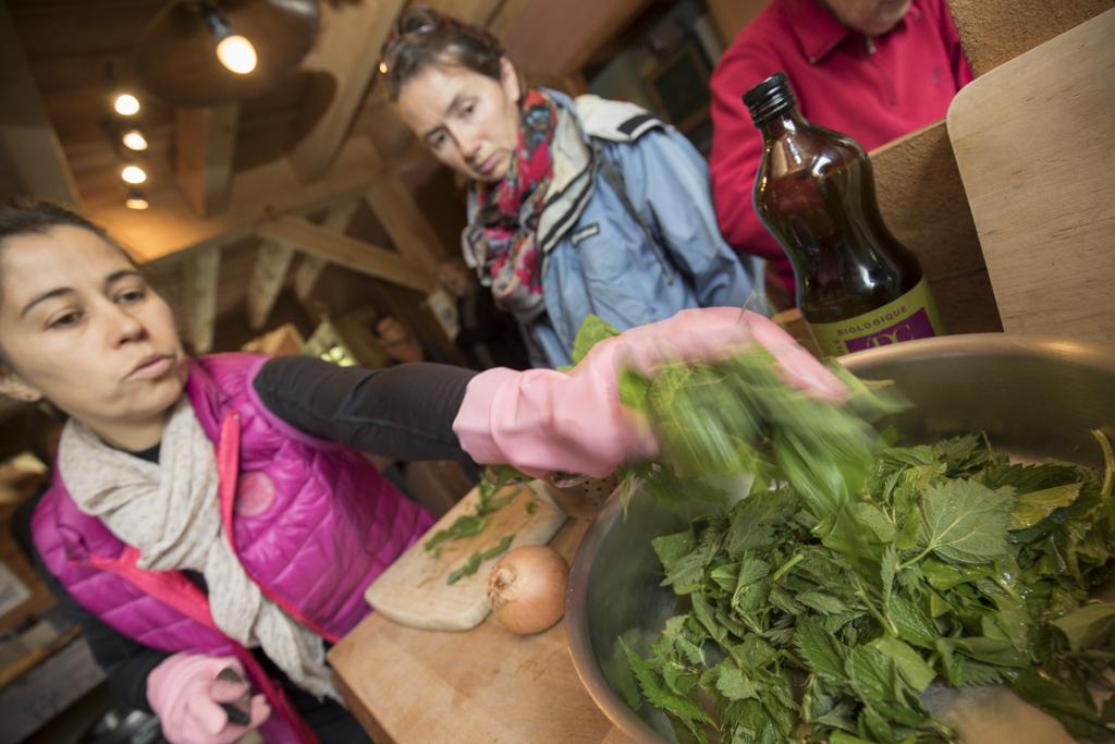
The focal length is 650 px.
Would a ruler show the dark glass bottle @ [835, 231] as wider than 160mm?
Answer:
No.
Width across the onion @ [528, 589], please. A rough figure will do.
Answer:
74mm.
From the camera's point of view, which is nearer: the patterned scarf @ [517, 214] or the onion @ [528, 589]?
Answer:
The onion.
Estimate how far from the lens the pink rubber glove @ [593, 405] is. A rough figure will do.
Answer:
396mm.
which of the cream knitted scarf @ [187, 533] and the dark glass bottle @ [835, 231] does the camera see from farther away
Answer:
The cream knitted scarf.
